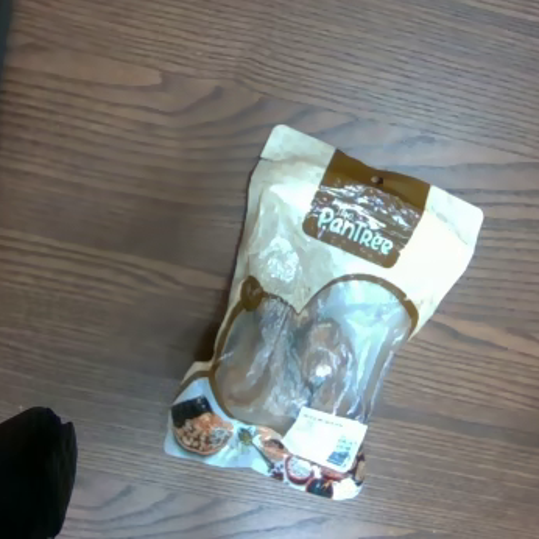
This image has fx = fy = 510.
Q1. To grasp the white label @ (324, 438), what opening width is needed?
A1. 1.9 inches

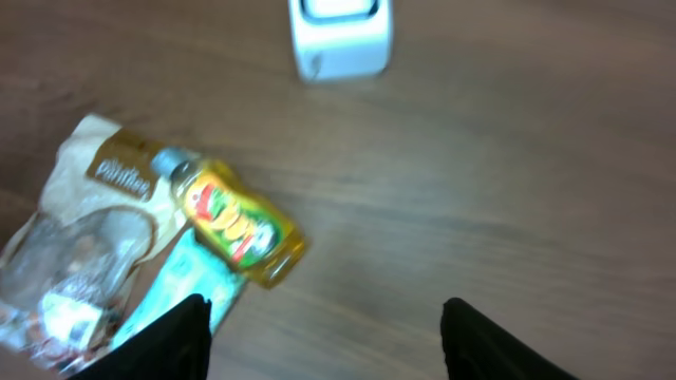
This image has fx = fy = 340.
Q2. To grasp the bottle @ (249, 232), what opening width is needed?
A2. 2.2 inches

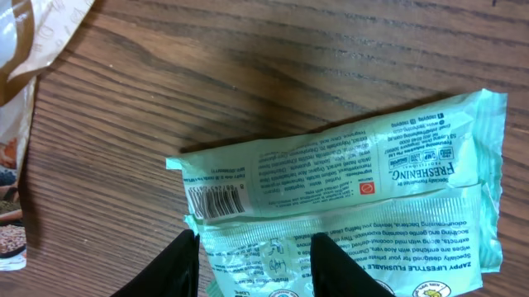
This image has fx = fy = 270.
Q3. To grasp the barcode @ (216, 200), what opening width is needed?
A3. 0.5 inches

